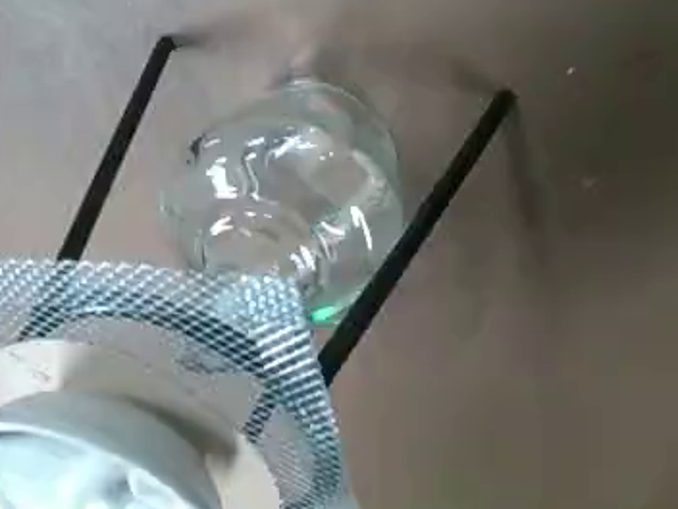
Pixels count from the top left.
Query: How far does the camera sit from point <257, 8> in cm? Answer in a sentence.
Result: Seen from the camera, point <257, 8> lies at a depth of 23.4 centimeters.
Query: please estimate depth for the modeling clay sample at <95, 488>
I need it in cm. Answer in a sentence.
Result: The modeling clay sample at <95, 488> sits 14.0 centimeters from the camera.
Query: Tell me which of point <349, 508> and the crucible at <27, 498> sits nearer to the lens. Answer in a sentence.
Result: Checking point <349, 508> against the crucible at <27, 498>, the one with less depth is the crucible at <27, 498>.
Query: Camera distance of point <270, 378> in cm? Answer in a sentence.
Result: Point <270, 378> has a depth from the camera of 14.5 centimeters.
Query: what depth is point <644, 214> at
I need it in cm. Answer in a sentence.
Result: From the viewpoint of this photo, point <644, 214> is 24.6 centimeters away.
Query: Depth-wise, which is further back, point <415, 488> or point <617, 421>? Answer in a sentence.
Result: Between point <415, 488> and point <617, 421>, the one lying at greater depth is point <415, 488>.
